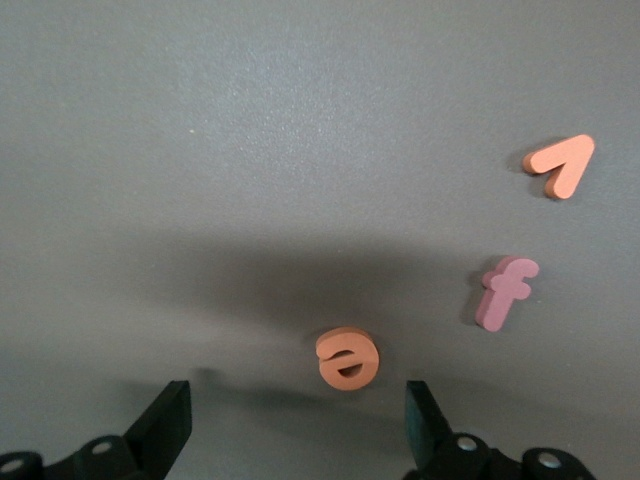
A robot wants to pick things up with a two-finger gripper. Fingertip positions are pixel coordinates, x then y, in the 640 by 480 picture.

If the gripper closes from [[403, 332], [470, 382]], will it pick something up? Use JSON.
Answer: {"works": false, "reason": "misses"}

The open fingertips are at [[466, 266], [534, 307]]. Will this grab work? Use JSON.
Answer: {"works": true}

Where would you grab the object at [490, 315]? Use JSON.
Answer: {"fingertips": [[463, 261], [532, 315]]}

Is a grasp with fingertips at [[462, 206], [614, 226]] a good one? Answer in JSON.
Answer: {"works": false, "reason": "misses"}

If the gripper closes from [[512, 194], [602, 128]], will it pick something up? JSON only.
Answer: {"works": true}

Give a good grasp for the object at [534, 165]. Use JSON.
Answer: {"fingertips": [[555, 224], [557, 109]]}

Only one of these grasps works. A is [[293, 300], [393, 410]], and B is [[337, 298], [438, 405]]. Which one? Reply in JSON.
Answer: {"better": "A", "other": "slips"}

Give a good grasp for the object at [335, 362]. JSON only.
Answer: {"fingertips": [[293, 368], [401, 347]]}

